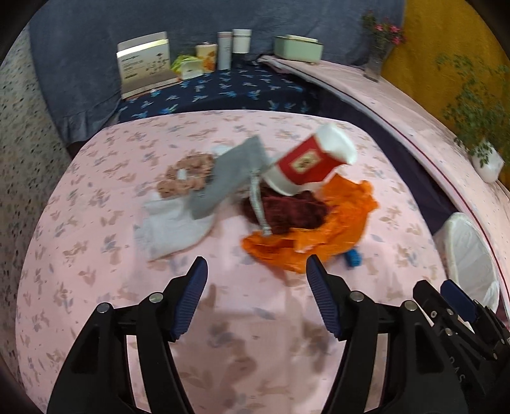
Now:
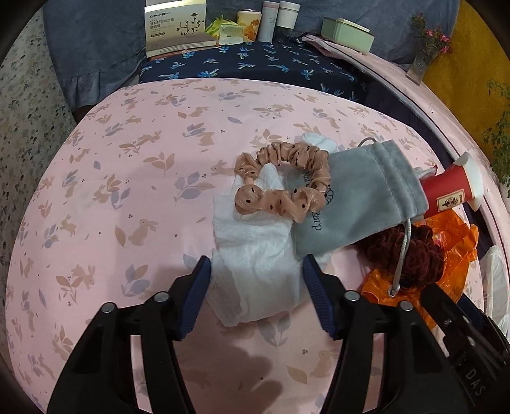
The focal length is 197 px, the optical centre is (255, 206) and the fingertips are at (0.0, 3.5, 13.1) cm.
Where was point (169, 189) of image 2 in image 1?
[131, 193]
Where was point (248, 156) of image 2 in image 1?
[172, 167]
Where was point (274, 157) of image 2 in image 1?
[186, 164]
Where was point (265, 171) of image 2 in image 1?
[179, 172]
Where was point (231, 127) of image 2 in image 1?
[171, 152]
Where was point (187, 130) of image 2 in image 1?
[145, 157]
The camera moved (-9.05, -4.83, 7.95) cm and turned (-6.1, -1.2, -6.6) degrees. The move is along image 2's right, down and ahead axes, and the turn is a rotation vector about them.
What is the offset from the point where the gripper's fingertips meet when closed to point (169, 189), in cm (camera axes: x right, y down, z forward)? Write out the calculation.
Same point in image 1: (131, 193)
Lens distortion: too large to triangulate
Estimated depth ≈ 15.1 cm
Right of the camera ≈ -7.2 cm
Down from the camera ≈ -1.4 cm
Offset = (right, down, depth) - fingertips = (-7.2, -1.4, 15.1) - (0.0, 3.5, 13.1) = (-7.2, -4.9, 2.0) cm
Between the fingers? no
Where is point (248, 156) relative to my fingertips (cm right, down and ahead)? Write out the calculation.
Same point in image 1: (172, 167)
Lens distortion: too large to triangulate
Estimated depth ≈ 15.2 cm
Right of the camera ≈ -0.6 cm
Down from the camera ≈ -4.0 cm
Offset = (right, down, depth) - fingertips = (-0.6, -4.0, 15.2) - (0.0, 3.5, 13.1) = (-0.6, -7.5, 2.1) cm
Between the fingers? no
